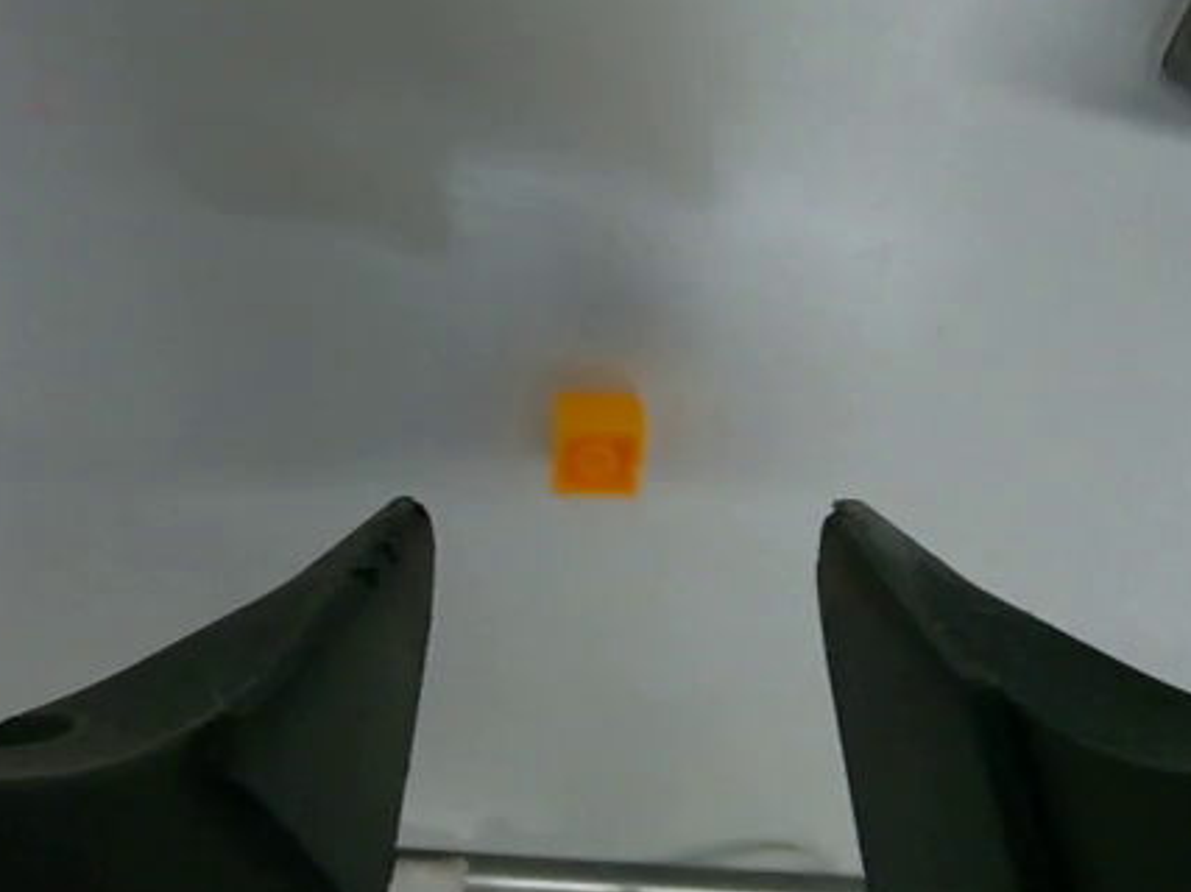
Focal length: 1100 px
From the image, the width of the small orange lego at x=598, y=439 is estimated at 0.016 m.
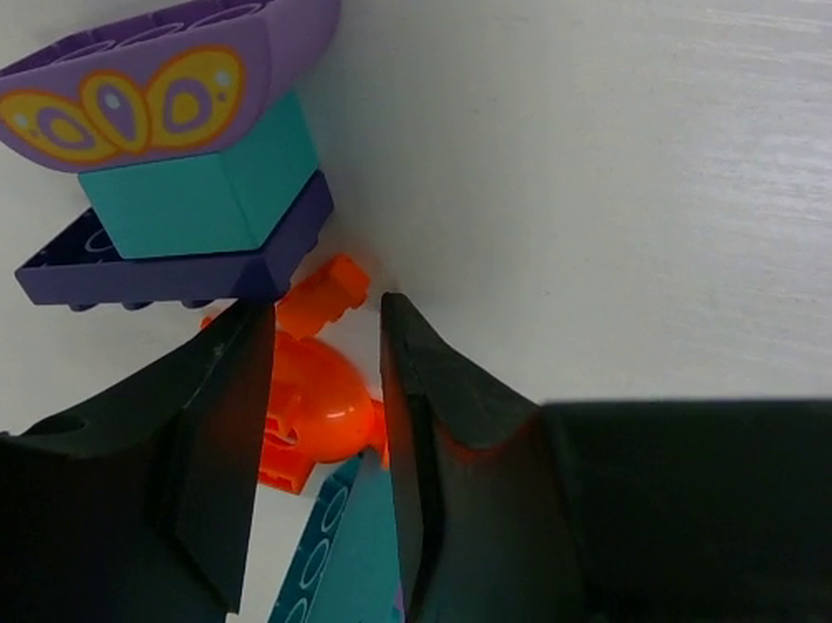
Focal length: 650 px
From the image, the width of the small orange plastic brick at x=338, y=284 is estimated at 0.012 m.
